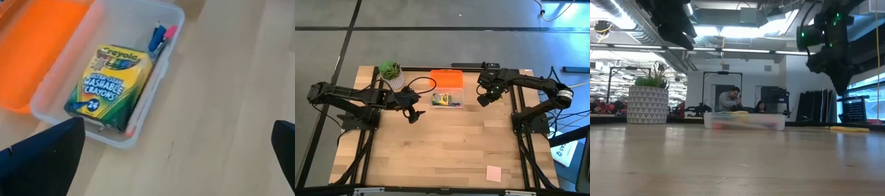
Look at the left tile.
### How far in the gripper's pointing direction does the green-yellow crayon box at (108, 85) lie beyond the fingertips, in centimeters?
19.1 cm.

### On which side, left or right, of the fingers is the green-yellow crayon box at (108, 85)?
Left.

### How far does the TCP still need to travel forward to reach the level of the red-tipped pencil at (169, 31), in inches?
10.6 in.

